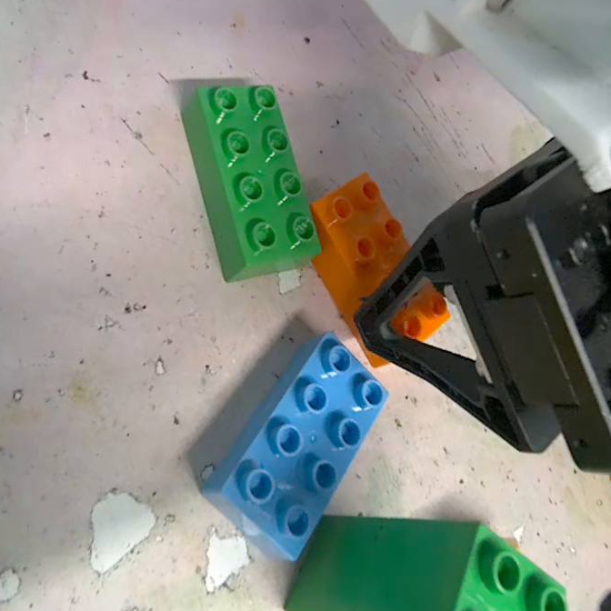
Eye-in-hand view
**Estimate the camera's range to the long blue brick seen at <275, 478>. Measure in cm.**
18.6 cm

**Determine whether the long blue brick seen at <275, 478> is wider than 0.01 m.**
yes

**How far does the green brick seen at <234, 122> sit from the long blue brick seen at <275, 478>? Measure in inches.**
4.5 in

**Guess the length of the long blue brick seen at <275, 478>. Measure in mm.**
64 mm

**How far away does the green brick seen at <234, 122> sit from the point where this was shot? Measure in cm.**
21.8 cm

